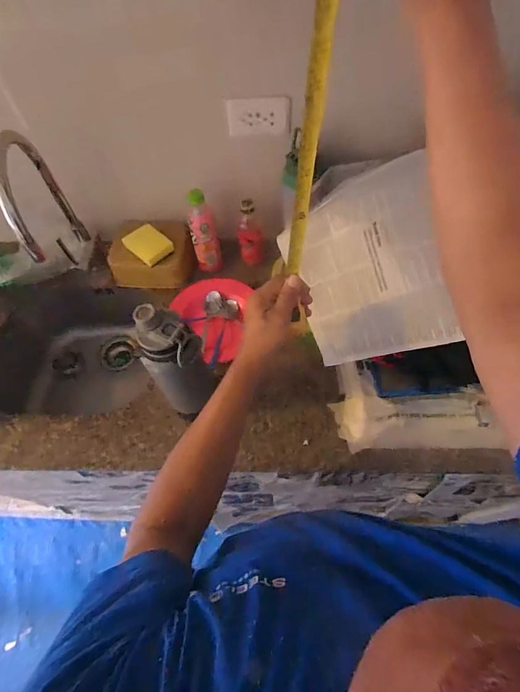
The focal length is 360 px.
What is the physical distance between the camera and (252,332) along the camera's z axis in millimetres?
488

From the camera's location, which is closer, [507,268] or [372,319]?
[507,268]

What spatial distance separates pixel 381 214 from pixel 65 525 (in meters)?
1.61

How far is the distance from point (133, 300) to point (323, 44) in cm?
84.7

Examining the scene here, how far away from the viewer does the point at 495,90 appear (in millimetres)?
254

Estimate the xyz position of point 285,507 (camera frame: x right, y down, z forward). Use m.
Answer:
(0.079, 0.500, 1.120)

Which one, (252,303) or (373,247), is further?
(373,247)

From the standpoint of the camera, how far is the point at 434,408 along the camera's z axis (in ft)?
2.21

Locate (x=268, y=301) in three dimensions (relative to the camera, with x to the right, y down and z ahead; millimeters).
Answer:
(12, -60, 488)

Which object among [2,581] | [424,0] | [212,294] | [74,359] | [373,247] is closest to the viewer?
[424,0]

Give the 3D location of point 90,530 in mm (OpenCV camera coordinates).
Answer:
(-720, 783, 1544)

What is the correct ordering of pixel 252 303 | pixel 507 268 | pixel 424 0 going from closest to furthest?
pixel 424 0, pixel 507 268, pixel 252 303

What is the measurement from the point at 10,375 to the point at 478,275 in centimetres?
102.1

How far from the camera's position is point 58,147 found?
81.9 cm

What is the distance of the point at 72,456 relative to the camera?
728 millimetres

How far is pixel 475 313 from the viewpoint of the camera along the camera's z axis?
0.31 meters

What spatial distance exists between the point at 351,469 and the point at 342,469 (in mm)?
18

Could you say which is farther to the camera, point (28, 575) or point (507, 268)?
point (28, 575)

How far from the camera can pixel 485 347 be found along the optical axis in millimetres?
303

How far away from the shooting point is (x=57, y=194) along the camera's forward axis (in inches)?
29.80

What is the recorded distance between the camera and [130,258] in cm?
87.0

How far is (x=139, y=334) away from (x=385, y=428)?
0.48 meters
